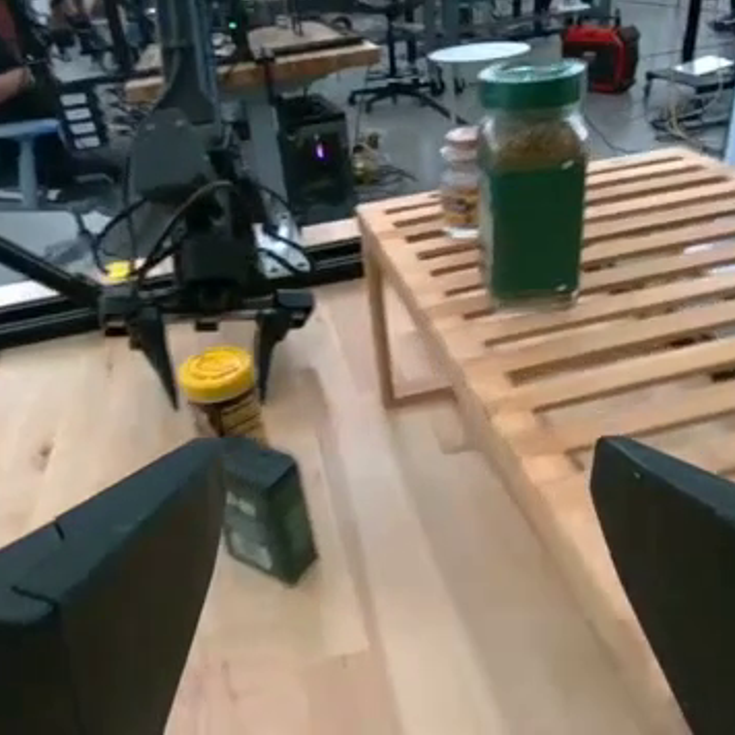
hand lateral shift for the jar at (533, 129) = Right by 6.7 cm
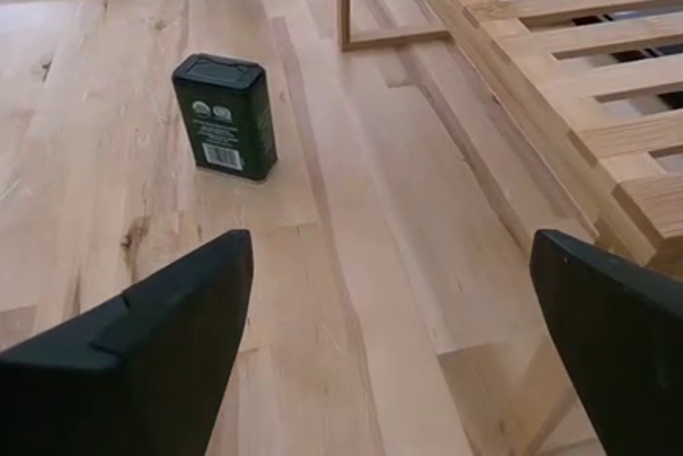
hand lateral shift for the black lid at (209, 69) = Left by 10.3 cm
